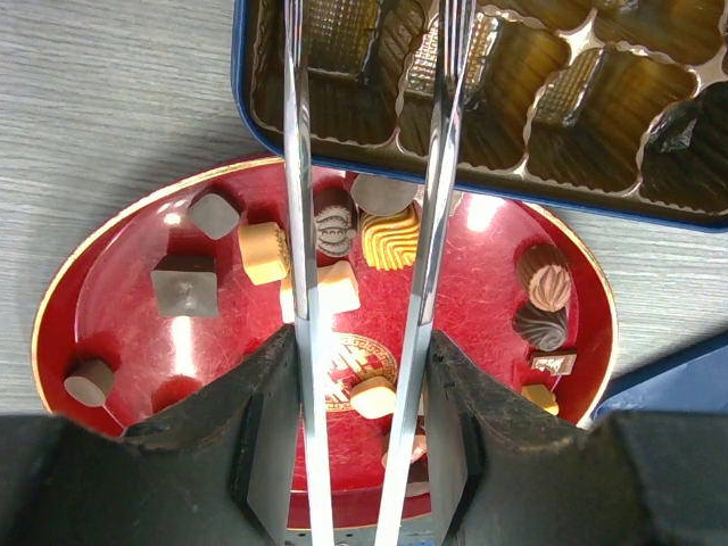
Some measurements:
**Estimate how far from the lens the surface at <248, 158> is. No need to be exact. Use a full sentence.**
The estimated depth of the surface at <248, 158> from the camera is 18 cm.

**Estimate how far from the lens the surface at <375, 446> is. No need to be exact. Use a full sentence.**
The estimated depth of the surface at <375, 446> from the camera is 34 cm.

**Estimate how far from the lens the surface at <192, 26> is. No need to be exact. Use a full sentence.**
The estimated depth of the surface at <192, 26> from the camera is 17 cm.

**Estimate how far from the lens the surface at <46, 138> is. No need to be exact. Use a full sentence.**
The estimated depth of the surface at <46, 138> from the camera is 19 cm.

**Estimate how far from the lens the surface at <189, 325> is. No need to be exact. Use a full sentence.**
The estimated depth of the surface at <189, 325> from the camera is 26 cm.

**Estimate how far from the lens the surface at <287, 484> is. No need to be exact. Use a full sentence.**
The estimated depth of the surface at <287, 484> from the camera is 12 cm.

